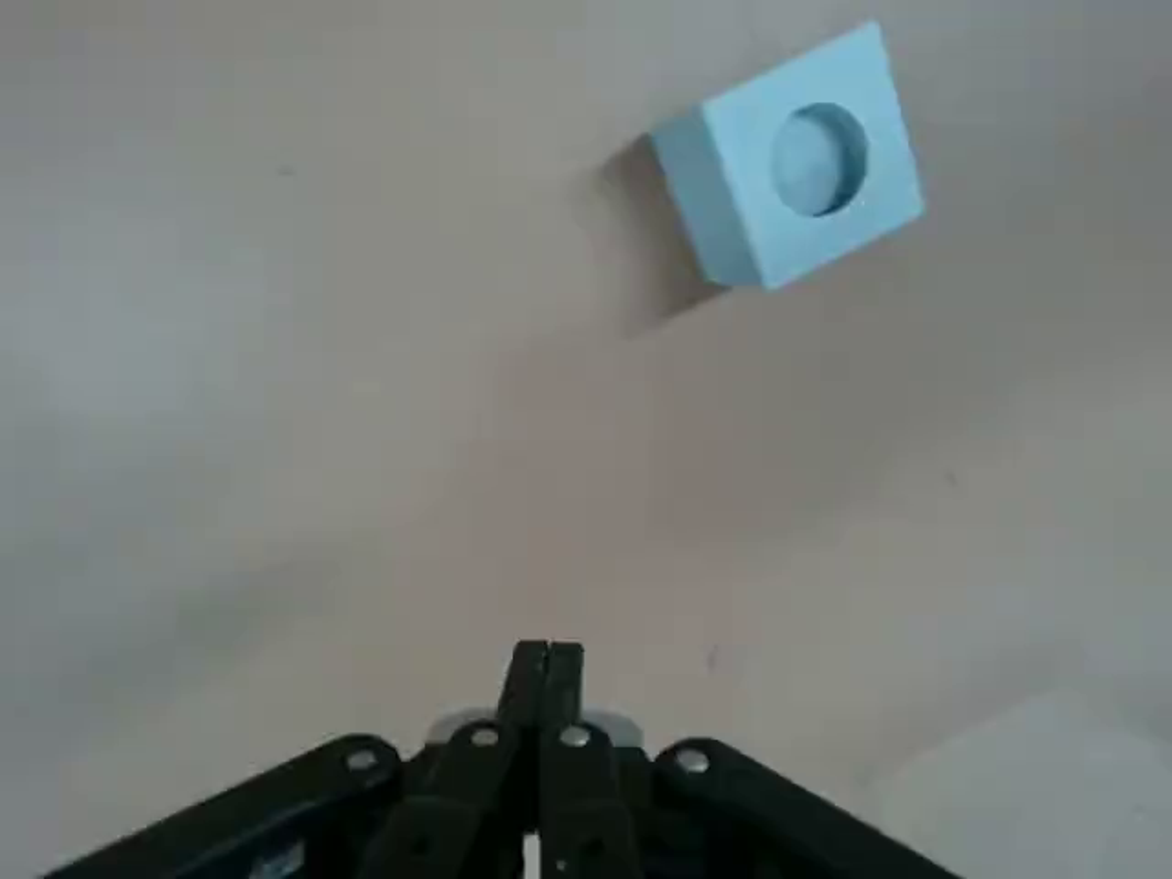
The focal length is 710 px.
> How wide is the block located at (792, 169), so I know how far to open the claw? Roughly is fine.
114 mm.
